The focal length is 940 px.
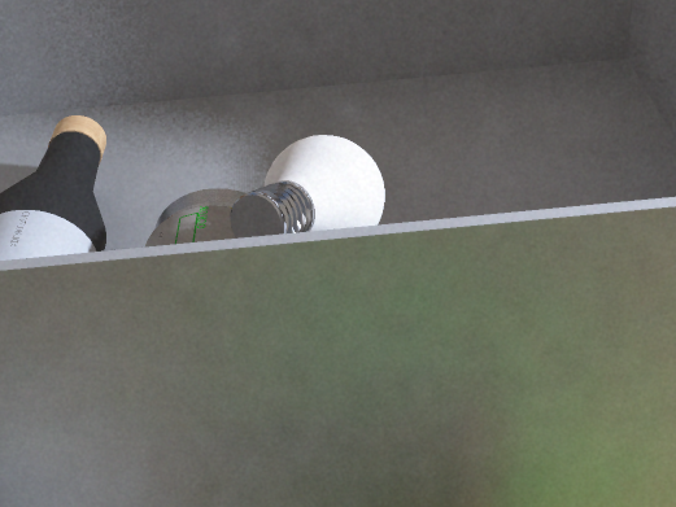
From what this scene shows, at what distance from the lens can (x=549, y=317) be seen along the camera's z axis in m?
0.256

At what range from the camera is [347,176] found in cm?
40.3

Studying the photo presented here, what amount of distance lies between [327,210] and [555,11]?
1.002 feet

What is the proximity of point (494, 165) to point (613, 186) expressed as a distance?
70 mm

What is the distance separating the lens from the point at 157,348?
0.849 ft

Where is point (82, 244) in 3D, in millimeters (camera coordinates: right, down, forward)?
(-123, -4, 460)

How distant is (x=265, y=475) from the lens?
29.3 centimetres

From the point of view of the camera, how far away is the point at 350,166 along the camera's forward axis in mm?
406

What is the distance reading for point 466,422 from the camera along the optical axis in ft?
0.923

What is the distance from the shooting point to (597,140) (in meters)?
0.566

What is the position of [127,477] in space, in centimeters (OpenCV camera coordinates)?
(-6.4, 6.8, 29.2)

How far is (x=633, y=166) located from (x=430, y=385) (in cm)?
31.9

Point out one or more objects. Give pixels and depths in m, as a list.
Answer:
- bulb (313, 191): 0.395 m

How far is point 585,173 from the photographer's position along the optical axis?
0.540 meters

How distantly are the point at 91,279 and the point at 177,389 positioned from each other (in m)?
0.044
